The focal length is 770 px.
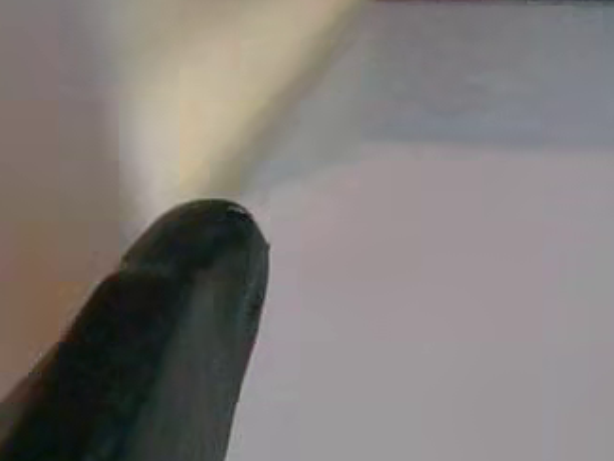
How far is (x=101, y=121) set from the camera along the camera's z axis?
38.4 centimetres

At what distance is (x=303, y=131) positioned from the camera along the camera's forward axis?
509mm

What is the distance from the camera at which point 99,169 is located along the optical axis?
0.39 m

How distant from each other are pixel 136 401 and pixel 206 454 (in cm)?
1.8

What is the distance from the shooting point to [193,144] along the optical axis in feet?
1.54

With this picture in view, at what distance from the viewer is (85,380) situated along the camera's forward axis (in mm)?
65

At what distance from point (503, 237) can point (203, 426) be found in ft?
1.01

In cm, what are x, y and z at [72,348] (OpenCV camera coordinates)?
(-2.0, 1.0, 7.0)

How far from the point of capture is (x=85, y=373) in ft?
0.22

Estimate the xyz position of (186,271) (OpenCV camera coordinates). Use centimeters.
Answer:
(-1.2, 0.4, 7.9)

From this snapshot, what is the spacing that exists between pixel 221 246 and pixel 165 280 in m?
0.01

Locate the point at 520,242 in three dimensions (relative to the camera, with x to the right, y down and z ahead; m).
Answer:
(0.102, 0.006, 0.359)

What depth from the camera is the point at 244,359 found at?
97mm

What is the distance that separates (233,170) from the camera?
0.47m

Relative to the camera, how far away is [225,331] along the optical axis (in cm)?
8.7
